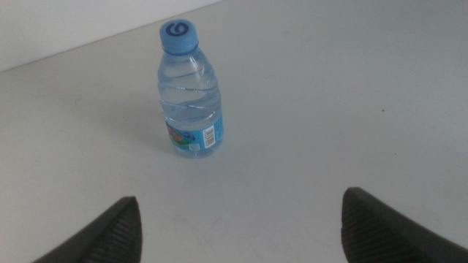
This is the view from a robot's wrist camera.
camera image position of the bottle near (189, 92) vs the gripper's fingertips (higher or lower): higher
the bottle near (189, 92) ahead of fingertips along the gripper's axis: 0.202 m
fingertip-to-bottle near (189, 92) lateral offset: 0.045 m to the left
